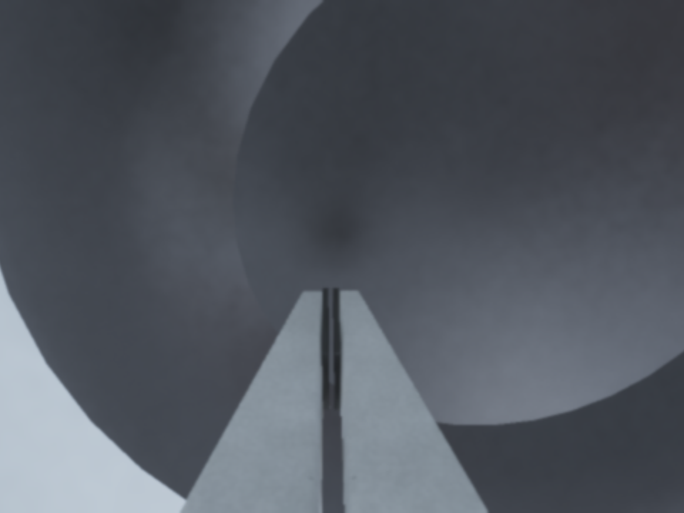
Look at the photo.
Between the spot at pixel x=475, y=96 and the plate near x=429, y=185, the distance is 2cm.
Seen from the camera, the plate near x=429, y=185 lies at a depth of 12cm.
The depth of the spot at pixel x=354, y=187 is 12cm.
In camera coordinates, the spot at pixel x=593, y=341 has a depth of 13cm.
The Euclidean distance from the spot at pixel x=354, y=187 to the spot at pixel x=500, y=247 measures 4cm.
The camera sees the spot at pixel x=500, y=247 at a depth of 12cm.
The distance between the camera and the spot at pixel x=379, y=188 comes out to 12cm.
